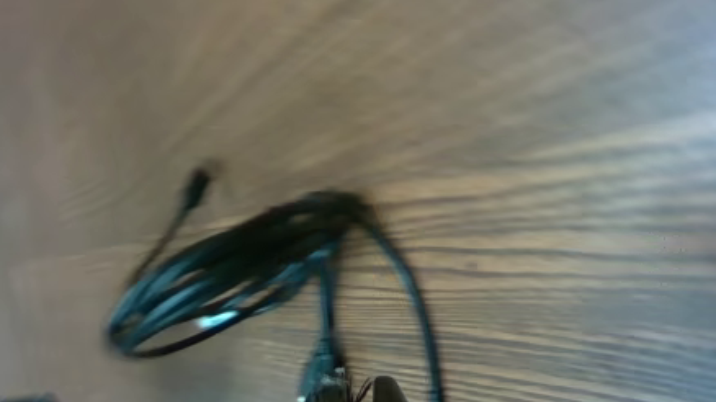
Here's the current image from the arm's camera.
The spot at pixel (x=159, y=206) — depth?
A) 0.428 metres
B) 0.094 metres
C) 0.917 metres
D) 0.200 metres
A
depth from camera for the spot at pixel (x=226, y=339)
A) 0.739 metres
B) 0.382 metres
B
What is the true 3D distance from the spot at pixel (x=147, y=120) to the spot at pixel (x=226, y=339)?
A) 0.085 metres
B) 0.181 metres
B
Is the spot at pixel (x=494, y=139) nearer the camera than the spot at pixel (x=147, y=120), or is it the reverse?
A) the spot at pixel (x=147, y=120)
B) the spot at pixel (x=494, y=139)
B
camera distance: the spot at pixel (x=615, y=285) less than the spot at pixel (x=141, y=211)?
A) Yes
B) No
A
